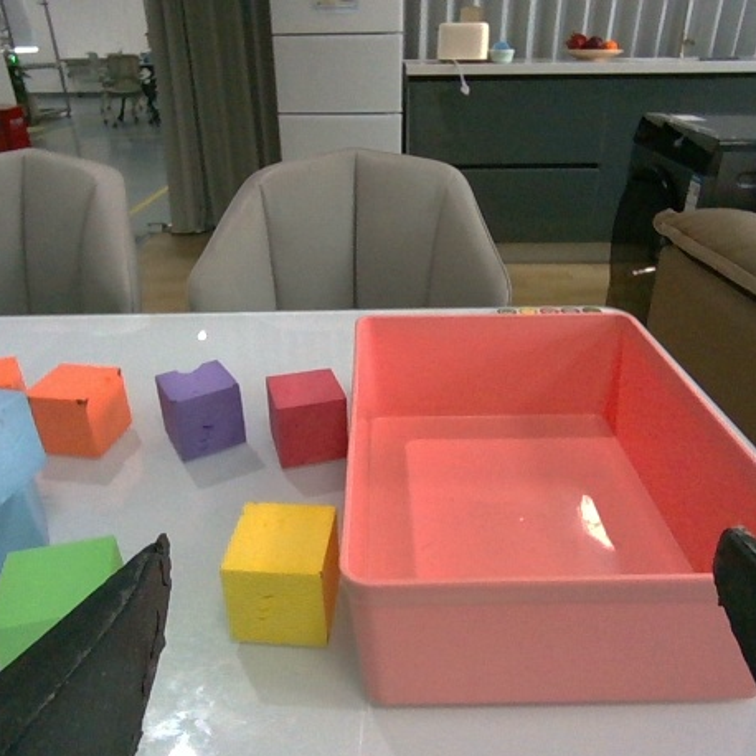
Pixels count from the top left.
- how far r the fingers from the pink bin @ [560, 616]
- ~24.8 cm.
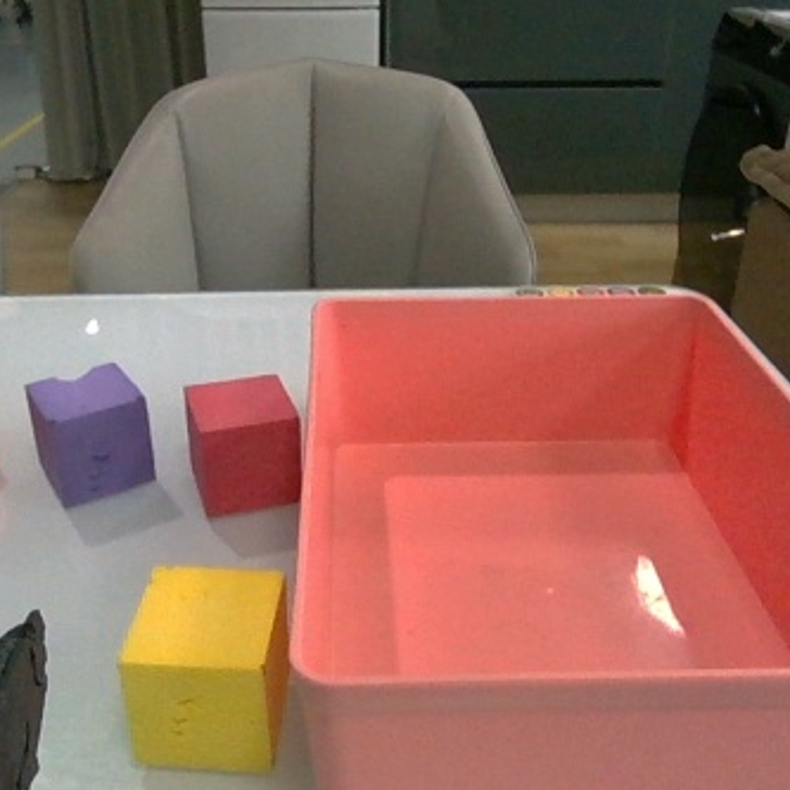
- how far r the fingers from the red bin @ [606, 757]
- ~26.2 cm.
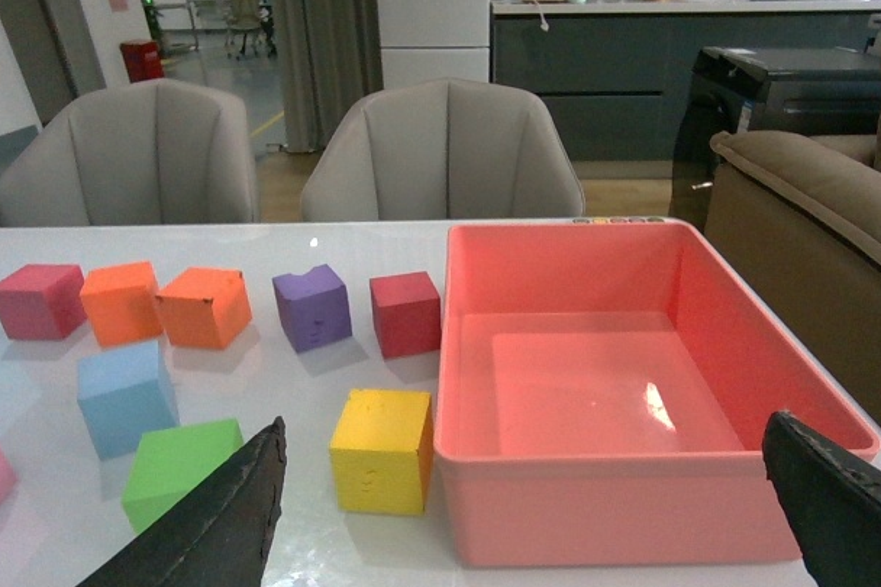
- how far r the fingers from the pink bin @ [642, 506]
- ~26.4 cm.
